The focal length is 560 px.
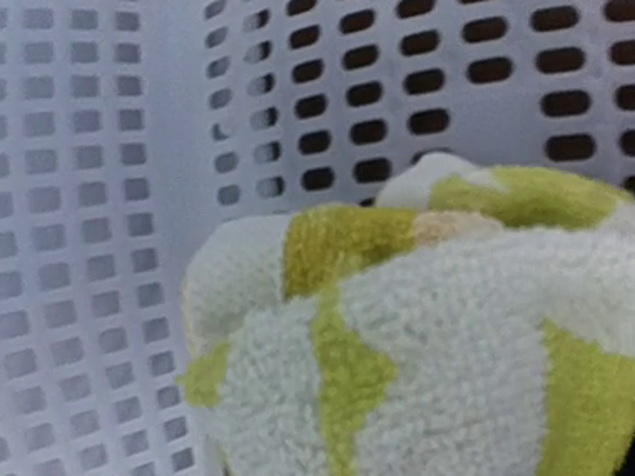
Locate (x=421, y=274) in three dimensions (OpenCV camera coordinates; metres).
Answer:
(0.011, 0.004, 0.061)

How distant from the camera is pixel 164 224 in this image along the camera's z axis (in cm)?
16.6

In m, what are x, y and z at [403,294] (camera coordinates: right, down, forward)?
(0.009, 0.006, 0.060)

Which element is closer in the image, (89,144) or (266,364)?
(266,364)

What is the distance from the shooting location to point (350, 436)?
60 mm

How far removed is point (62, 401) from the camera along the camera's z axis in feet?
0.463

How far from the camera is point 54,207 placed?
0.481 ft

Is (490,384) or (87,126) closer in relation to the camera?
(490,384)

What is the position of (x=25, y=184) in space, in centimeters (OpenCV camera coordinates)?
(-8.0, -1.7, 14.2)

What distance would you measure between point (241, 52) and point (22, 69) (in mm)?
63

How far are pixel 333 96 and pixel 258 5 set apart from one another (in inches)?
1.54

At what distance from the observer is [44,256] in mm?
143

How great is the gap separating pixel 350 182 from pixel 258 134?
0.108 feet

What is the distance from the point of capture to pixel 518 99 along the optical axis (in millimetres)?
114

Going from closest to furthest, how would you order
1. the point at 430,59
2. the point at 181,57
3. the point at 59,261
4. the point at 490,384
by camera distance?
the point at 490,384, the point at 430,59, the point at 59,261, the point at 181,57

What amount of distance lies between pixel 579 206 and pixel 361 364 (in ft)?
0.125

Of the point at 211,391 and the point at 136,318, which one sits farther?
the point at 136,318

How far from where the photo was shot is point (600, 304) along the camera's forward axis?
0.196 feet

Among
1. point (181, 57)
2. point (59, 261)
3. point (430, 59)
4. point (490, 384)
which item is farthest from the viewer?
point (181, 57)

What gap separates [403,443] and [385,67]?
98 millimetres

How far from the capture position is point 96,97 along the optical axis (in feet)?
0.514

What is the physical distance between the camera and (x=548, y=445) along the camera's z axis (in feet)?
0.194
